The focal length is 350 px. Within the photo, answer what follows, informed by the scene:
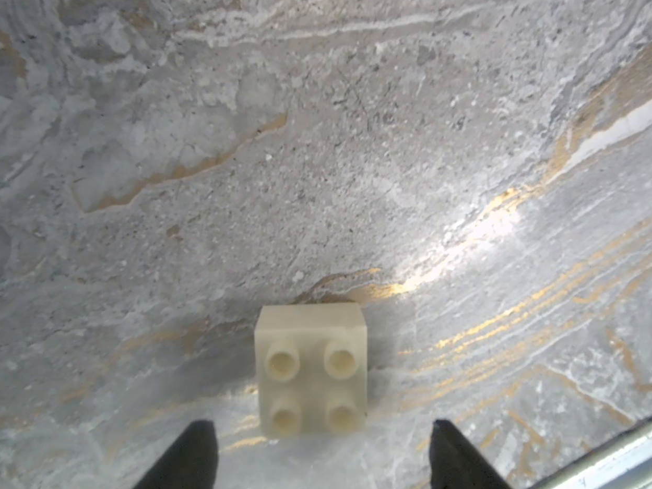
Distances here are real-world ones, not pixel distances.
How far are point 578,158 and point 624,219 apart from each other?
0.026m

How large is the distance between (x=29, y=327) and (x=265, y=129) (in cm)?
9.7

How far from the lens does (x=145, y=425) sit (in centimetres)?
12.0

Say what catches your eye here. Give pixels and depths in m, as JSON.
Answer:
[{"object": "white brick", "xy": [312, 369], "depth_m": 0.103}]

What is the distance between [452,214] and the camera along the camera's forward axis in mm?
113

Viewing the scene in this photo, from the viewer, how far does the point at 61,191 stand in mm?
106

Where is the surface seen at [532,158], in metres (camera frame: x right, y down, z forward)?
(0.065, -0.025, 0.112)

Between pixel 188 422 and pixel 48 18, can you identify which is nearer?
pixel 48 18

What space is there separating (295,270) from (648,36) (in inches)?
5.02

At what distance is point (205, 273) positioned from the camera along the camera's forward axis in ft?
0.368

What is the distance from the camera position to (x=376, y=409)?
12.5 cm

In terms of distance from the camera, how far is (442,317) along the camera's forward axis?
0.120 meters

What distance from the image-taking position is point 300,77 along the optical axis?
0.340 feet

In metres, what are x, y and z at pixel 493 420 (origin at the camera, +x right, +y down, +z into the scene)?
(0.061, 0.060, 0.128)

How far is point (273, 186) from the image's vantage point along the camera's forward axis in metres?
0.109

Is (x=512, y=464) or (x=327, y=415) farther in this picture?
(x=512, y=464)

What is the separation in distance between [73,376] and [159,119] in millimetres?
84
